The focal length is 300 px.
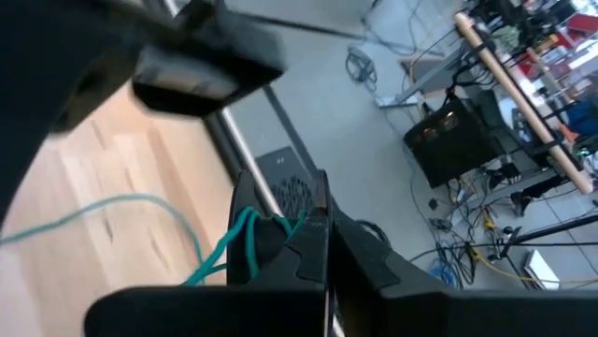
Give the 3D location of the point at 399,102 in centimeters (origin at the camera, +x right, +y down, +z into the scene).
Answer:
(82.4, -56.2, 250.6)

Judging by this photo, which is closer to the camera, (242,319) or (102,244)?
(242,319)

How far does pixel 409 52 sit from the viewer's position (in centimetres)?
334.7

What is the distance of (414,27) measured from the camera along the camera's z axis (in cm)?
379.5

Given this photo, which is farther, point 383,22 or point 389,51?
point 383,22

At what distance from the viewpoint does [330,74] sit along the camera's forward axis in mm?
2129

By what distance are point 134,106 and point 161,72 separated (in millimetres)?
245

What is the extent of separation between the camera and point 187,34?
0.097 m

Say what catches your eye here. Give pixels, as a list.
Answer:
- teal-green cord (249, 233)

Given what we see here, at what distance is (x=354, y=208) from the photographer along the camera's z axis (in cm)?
162.5

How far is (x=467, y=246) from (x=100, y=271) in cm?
233.9

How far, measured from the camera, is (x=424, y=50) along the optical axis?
137.76 inches

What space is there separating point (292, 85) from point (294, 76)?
9.5cm

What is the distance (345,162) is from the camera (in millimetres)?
1763

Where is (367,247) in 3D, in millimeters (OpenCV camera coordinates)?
(17, 19, 75)

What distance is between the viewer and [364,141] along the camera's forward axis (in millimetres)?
1985

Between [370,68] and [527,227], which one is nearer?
[370,68]

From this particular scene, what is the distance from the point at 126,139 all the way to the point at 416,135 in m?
2.239
